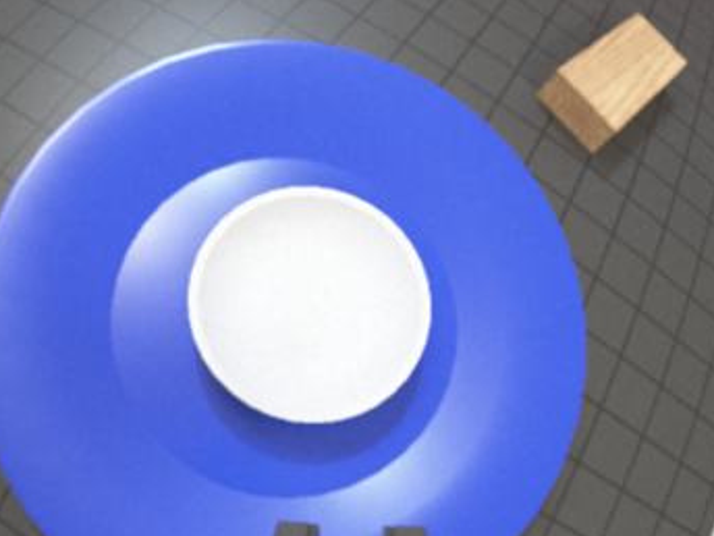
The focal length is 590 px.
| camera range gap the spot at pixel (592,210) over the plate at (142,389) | 75 millimetres |
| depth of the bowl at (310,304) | 221 millimetres |
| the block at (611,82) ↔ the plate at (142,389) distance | 263 millimetres |
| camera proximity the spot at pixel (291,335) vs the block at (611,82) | the spot at pixel (291,335) |
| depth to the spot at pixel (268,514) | 194 millimetres |
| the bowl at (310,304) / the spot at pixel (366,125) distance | 83 millimetres |
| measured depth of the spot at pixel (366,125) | 249 millimetres |
